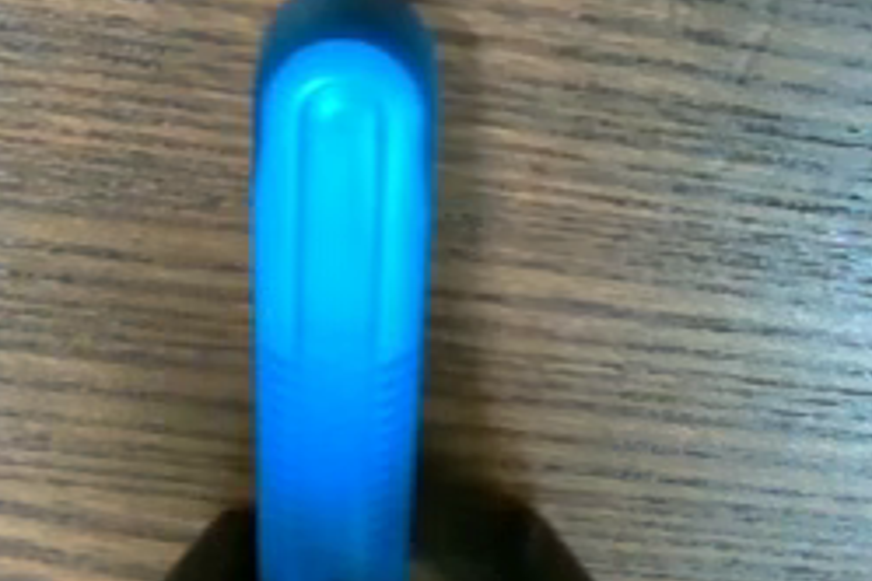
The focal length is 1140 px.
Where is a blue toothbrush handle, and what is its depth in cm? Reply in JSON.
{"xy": [344, 75], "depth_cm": 6.1}
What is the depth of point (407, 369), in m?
0.072
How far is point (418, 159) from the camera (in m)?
0.065
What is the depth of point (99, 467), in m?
0.090
